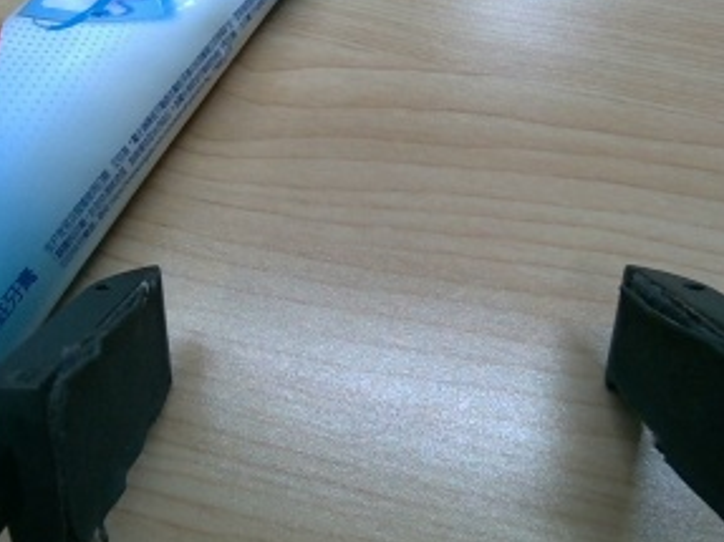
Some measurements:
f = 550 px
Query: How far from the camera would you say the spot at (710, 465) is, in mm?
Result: 72 millimeters
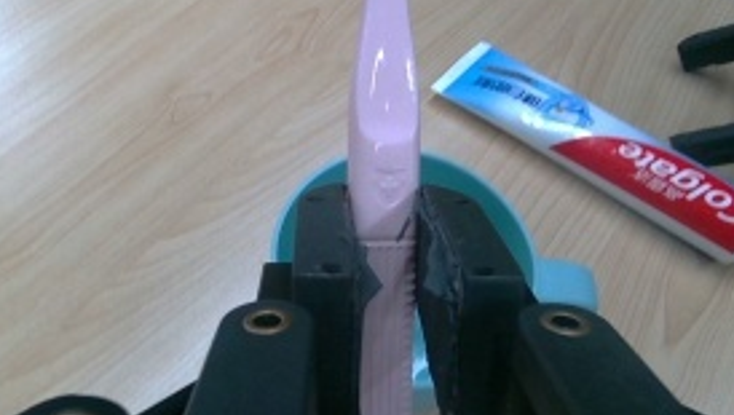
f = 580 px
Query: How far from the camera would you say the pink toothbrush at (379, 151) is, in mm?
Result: 100 millimeters
